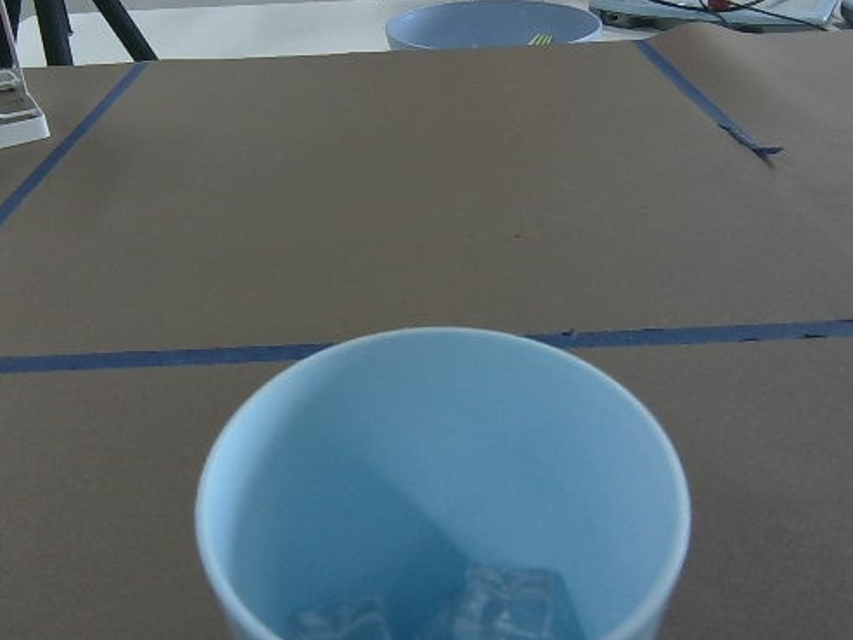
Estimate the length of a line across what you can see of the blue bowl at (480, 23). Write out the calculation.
Real size ≈ 19.5 cm
Opposite edges: (386, 27), (597, 17)
Size in the image = √((597 − 386)² + (27 − 17)²) = 211 px
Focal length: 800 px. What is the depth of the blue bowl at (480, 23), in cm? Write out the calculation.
Depth = focal length × real size ÷ size in the image = 800 × 19.5 ÷ 211 = 73.9 cm
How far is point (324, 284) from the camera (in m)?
0.34
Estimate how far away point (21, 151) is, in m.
0.49
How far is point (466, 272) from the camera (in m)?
0.34
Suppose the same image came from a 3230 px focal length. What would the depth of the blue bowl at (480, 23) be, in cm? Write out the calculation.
Depth = focal length × real size ÷ size in the image = 3230 × 19.5 ÷ 211 = 298.5 cm
